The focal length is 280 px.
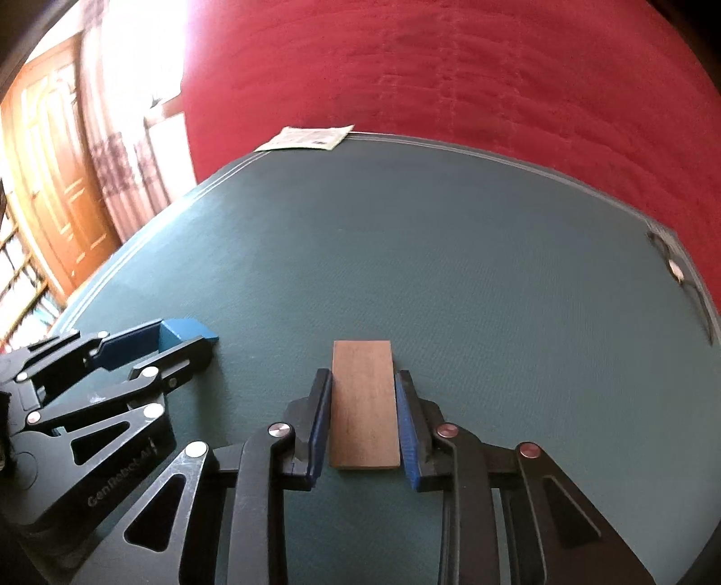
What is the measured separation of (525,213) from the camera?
9.03 inches

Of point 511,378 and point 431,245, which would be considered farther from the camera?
point 431,245

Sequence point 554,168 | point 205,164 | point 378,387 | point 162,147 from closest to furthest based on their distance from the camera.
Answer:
point 378,387
point 554,168
point 205,164
point 162,147

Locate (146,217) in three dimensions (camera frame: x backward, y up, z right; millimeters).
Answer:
(-1626, 685, -1681)

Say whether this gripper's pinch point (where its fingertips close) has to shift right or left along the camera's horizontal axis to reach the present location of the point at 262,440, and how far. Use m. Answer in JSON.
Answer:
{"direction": "left", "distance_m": 0.029}

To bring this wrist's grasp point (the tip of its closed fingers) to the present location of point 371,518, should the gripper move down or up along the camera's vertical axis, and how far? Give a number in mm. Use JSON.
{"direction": "down", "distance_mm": 49}

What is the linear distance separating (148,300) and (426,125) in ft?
1.485

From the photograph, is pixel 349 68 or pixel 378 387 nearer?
pixel 378 387

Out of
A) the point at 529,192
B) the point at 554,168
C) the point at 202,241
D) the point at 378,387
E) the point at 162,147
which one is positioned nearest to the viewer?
the point at 378,387

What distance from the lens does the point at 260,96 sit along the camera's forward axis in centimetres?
44.2

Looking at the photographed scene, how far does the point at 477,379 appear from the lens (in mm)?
127

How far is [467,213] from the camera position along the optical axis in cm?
22.7

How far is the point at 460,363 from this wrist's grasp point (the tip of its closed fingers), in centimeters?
5.0

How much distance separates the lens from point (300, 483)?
0.064 meters

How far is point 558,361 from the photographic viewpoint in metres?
0.128

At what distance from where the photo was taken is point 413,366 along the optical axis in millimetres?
134

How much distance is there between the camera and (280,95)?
42.9cm

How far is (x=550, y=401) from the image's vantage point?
113mm

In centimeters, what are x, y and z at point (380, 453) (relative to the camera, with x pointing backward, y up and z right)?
(-9.6, -5.7, 0.8)

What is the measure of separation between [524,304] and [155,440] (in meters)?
0.201

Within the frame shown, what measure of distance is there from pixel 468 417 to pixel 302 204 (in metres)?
0.224

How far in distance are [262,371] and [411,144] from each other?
1.237 ft

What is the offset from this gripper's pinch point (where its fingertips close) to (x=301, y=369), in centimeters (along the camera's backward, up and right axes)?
(-0.7, 0.4, -3.1)

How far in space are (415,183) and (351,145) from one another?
0.540 ft

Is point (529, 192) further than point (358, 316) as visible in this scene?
Yes

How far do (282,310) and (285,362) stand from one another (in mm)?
37

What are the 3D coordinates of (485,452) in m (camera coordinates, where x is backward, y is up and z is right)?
(-0.069, -0.045, 0.038)
